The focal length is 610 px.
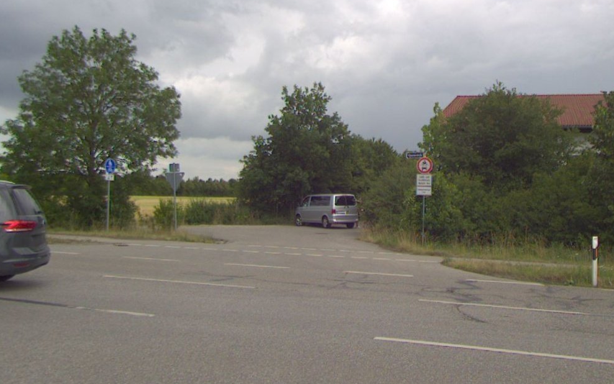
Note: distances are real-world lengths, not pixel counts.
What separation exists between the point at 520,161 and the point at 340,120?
1651cm

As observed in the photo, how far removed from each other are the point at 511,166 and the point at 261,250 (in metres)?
15.2

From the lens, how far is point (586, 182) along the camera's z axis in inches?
829

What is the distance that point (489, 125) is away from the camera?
27.5 m

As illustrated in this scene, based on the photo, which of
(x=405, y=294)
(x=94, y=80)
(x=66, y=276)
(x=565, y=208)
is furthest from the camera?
(x=94, y=80)

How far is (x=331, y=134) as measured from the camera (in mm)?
42343

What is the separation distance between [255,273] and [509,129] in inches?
777

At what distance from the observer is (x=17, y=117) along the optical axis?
2628 cm

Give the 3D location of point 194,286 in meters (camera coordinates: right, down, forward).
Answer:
(-1.80, 1.48, 10.11)

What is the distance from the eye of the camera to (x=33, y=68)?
93.3 feet

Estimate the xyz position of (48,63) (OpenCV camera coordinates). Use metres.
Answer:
(-11.52, -5.53, 28.44)

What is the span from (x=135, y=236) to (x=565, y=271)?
48.0ft

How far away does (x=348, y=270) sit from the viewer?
13198 millimetres

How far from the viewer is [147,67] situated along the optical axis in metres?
27.8

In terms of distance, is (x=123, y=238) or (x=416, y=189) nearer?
(x=123, y=238)

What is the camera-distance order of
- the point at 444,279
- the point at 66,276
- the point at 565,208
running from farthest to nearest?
the point at 565,208, the point at 444,279, the point at 66,276

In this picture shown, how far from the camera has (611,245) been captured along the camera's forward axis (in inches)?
791

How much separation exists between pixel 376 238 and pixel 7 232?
1647cm

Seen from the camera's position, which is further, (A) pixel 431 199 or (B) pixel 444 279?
(A) pixel 431 199

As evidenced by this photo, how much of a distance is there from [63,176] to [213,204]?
11.8 m

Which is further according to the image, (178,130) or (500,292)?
(178,130)

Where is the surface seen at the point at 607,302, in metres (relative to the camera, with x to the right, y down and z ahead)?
(4.84, 1.71, 9.48)

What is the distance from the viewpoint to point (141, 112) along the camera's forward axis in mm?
27521
